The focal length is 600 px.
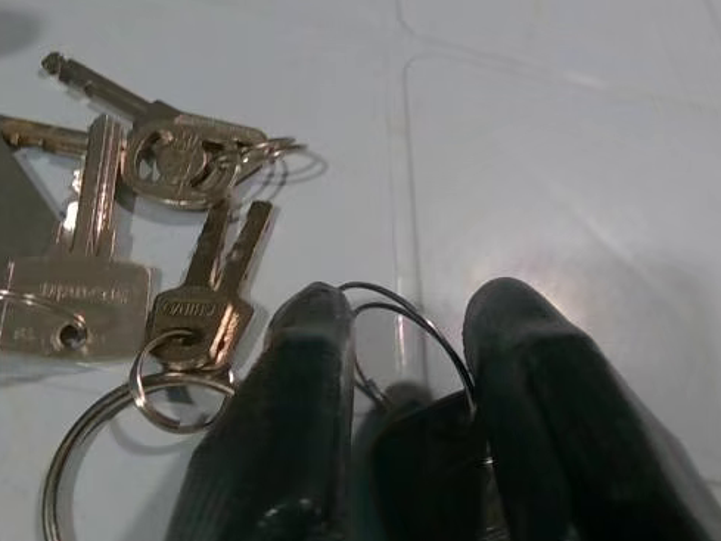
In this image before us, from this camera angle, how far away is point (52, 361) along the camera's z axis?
10.6cm

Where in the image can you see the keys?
[118,264]

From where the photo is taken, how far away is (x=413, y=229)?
0.133 meters

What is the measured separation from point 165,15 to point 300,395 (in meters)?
0.117

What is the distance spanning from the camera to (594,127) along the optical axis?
0.520ft

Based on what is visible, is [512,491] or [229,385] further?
[229,385]

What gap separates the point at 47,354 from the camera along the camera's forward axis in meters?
0.103

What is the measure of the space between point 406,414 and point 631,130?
104 mm

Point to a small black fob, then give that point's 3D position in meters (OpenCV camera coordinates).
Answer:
[428, 472], at (0.011, 0.032, 0.095)

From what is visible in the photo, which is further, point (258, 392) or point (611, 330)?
point (611, 330)

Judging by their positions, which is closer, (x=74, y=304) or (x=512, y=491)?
(x=512, y=491)

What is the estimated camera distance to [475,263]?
0.439 ft

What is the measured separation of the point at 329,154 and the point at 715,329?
9.9 cm

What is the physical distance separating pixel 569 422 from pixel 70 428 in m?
0.080

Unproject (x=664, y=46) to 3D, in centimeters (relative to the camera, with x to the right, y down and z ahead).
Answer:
(9.3, -6.8, 17.9)

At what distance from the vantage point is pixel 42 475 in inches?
3.83

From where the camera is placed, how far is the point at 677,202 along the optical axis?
0.500ft

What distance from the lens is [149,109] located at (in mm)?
134

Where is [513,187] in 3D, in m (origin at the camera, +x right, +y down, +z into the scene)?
(0.037, -0.020, 0.144)
